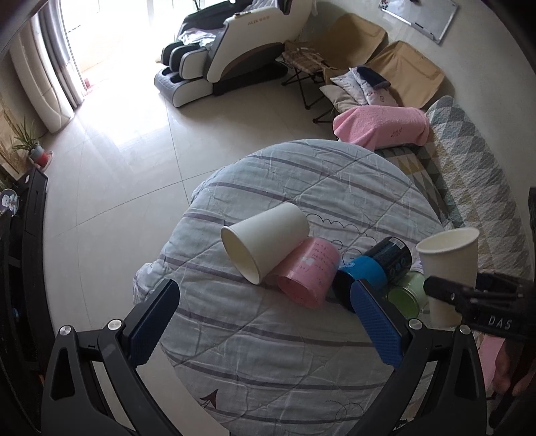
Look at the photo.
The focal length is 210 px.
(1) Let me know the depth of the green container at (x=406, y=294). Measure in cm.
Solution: 21.9cm
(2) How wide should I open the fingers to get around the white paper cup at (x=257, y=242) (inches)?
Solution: 2.3in
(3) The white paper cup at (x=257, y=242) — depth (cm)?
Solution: 20.3cm
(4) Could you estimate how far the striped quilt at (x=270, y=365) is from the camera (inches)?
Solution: 8.3in
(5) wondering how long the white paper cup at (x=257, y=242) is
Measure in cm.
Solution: 10.3cm
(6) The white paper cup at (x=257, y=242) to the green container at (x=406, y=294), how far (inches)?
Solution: 8.5in
